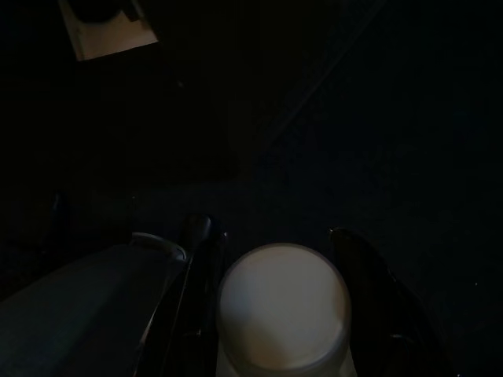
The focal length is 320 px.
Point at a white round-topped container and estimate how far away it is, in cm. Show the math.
Pixel: (284, 314)
Edge pixels: (218, 310), (350, 310)
Span in pixels = 350 - 218 = 132 px
Real span ≈ 3.2 cm
Distance from the camera = focal length · real span / span in pixels = 320 · 3.2 / 132 = 7.8 cm
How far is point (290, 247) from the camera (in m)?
0.09
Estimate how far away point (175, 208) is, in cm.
63.0
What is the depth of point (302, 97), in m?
0.62
